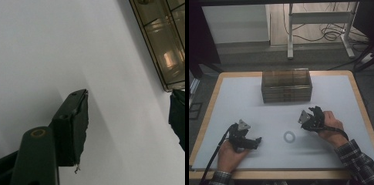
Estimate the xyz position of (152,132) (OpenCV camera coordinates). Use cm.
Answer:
(6.3, 4.2, 16.9)

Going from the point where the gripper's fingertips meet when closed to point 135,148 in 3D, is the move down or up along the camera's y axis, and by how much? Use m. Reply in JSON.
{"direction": "down", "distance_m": 0.046}

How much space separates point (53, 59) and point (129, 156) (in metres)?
0.103

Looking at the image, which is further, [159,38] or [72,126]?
[159,38]

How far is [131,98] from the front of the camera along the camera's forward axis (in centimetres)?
16.0

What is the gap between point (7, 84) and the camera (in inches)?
4.08

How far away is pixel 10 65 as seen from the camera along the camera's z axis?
0.349 ft

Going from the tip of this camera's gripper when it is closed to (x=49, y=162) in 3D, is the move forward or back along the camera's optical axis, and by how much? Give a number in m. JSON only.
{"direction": "back", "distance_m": 0.056}

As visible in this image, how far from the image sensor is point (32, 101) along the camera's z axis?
110mm

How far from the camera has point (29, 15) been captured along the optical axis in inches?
4.63

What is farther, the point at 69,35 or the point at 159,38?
the point at 159,38

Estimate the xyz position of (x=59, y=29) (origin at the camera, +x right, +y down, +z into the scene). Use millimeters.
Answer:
(-24, -48, 129)

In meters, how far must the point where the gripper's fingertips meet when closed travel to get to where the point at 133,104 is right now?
0.053

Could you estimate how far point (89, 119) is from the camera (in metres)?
0.130

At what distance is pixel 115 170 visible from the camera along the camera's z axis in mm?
135

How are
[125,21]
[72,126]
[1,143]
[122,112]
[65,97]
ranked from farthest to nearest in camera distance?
[125,21]
[122,112]
[65,97]
[1,143]
[72,126]

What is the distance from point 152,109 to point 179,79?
0.046 metres

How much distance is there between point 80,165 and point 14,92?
2.56 inches

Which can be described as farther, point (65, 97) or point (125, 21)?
point (125, 21)

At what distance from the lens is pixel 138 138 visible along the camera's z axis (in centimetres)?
15.6

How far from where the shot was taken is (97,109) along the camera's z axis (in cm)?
13.6

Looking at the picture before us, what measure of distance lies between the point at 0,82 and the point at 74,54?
0.054 metres

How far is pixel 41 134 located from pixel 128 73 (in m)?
0.116

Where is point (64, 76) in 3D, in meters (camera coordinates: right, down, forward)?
(-0.020, -0.011, 0.124)

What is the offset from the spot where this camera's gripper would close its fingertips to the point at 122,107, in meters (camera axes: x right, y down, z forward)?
(0.004, 0.007, 0.040)

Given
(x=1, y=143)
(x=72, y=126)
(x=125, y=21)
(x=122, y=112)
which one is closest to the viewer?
(x=72, y=126)

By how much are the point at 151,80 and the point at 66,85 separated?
103mm
